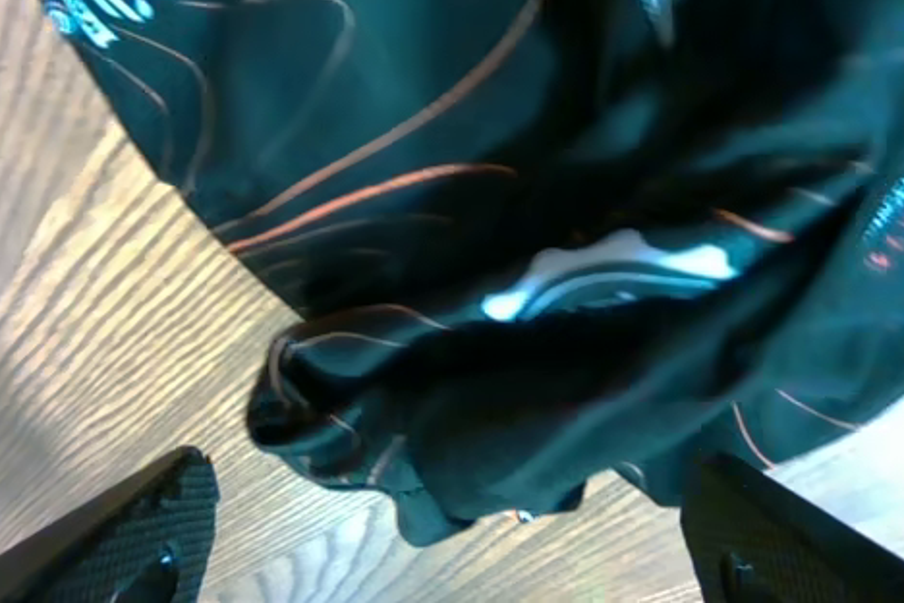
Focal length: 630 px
The gripper's remaining advance to be level with the cloth at (611,155) is 6.6 cm.
The gripper is lined up with the cloth at (611,155) once it moves 3.6 cm to the right and 3.2 cm up.
